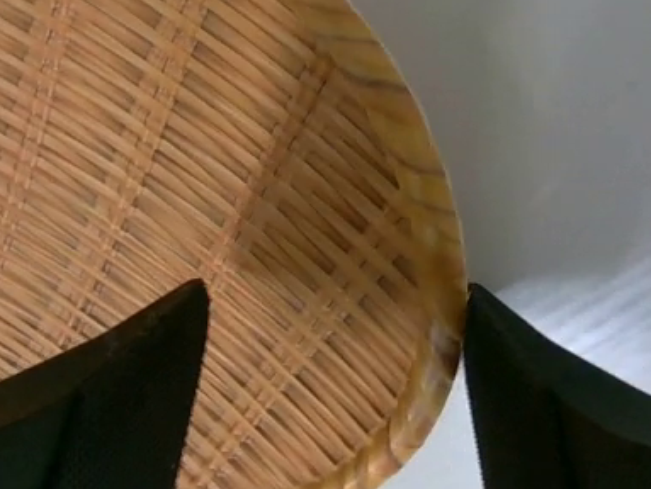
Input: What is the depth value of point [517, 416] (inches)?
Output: 3.9 in
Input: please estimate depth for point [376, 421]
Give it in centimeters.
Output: 15.0 cm
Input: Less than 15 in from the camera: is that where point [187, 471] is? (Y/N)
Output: Y
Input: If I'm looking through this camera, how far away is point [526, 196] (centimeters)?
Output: 13.0 cm
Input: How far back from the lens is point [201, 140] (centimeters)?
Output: 12.8 cm
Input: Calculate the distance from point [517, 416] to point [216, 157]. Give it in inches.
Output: 2.8 in
